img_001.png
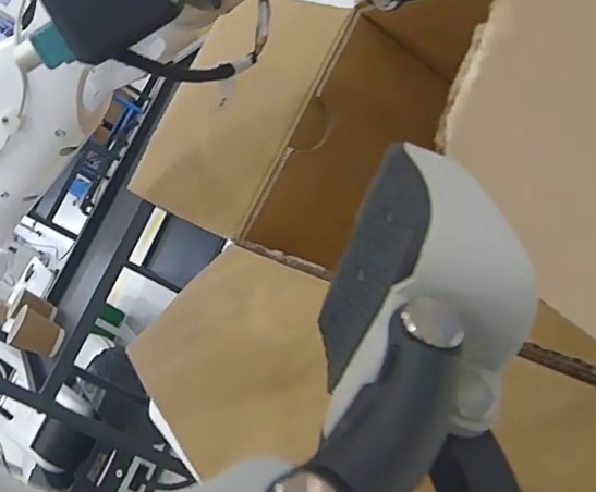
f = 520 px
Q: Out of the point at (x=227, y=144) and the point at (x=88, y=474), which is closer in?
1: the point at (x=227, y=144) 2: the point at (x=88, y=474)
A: 1
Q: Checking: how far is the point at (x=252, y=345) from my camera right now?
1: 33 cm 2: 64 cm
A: 1
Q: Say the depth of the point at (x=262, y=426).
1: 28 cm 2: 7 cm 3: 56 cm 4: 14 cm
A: 1
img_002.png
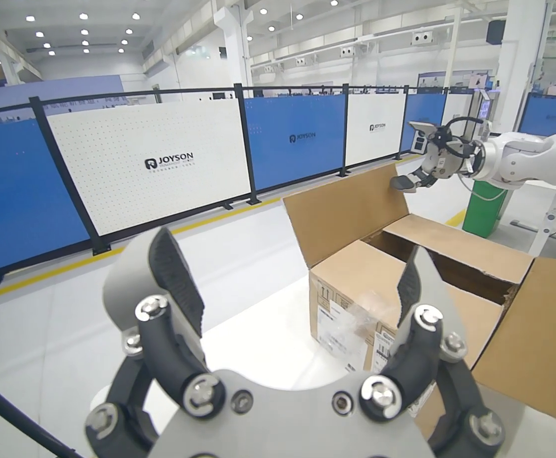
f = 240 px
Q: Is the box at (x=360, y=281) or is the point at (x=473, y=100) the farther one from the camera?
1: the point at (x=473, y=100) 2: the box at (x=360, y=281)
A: 1
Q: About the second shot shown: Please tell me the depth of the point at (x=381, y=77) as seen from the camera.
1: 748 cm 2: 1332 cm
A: 1
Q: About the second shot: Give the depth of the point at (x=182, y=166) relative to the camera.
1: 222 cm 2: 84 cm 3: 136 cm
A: 1
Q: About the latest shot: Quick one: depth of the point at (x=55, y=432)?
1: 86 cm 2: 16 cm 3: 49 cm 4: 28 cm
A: 1
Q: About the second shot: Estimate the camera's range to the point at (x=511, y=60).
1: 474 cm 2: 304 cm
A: 1
